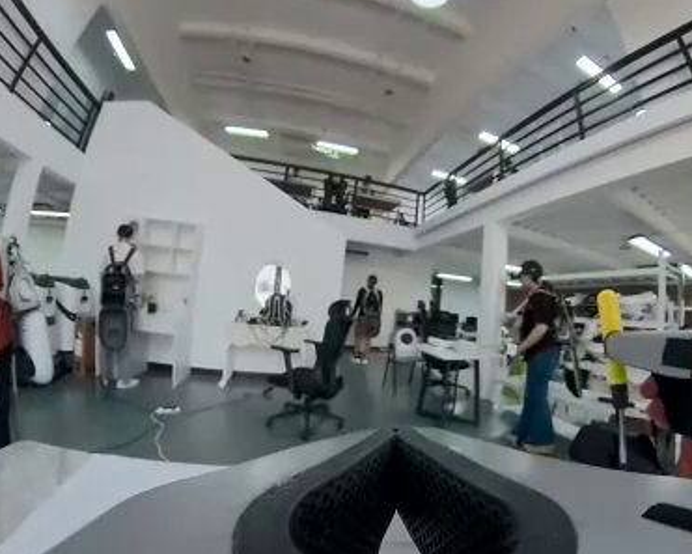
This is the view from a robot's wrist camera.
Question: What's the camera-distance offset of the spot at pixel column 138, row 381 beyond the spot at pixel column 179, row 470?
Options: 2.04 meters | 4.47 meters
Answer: 2.04 meters

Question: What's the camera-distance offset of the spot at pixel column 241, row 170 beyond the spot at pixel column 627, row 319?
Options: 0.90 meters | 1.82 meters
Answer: 1.82 meters

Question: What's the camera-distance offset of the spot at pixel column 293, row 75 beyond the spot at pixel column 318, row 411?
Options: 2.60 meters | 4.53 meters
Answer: 2.60 meters

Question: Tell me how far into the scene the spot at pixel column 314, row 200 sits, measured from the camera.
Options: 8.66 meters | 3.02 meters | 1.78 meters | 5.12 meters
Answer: 5.12 meters

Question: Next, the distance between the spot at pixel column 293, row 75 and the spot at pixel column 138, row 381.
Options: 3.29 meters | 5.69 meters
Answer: 5.69 meters

